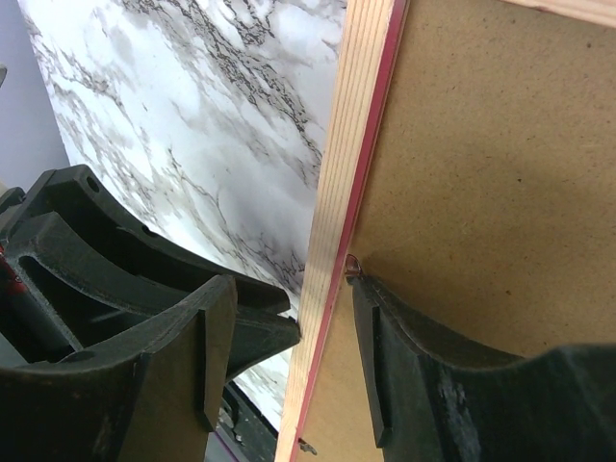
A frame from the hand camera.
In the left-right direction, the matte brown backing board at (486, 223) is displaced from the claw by 5.6 cm right.
